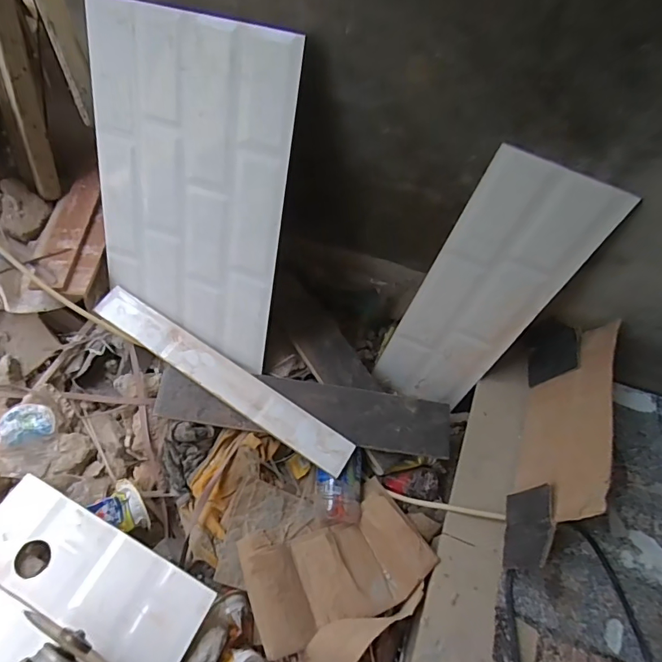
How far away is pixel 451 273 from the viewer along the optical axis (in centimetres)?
53.0

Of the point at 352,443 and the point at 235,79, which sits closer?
the point at 235,79

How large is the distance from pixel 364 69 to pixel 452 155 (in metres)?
0.12

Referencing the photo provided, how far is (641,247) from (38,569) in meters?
0.69

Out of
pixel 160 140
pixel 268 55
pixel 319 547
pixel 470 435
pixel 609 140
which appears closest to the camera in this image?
pixel 609 140

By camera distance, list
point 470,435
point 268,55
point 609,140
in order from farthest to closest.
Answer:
point 470,435 > point 268,55 > point 609,140

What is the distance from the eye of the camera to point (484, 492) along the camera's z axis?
1.821 feet

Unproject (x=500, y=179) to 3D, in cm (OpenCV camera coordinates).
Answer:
(16.5, -14.8, 44.0)

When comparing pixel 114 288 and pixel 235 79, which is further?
pixel 114 288

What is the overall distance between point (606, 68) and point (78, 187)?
0.67m

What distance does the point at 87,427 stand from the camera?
60.7cm

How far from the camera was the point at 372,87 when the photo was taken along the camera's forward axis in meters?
0.42

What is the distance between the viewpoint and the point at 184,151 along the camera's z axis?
0.49 meters

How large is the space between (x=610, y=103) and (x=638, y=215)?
0.12 metres

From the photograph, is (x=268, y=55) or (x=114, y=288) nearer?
(x=268, y=55)

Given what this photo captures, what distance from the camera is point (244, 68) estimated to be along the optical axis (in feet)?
1.41

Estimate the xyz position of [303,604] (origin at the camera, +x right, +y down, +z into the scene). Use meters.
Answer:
(-0.032, 0.313, 0.507)

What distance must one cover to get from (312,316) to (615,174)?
15.49 inches

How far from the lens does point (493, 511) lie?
0.54 metres

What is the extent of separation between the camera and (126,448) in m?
0.59

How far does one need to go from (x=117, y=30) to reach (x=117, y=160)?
0.434ft

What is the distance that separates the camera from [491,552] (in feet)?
1.74

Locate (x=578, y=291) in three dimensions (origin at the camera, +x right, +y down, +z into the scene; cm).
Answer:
(29.1, -4.6, 53.4)
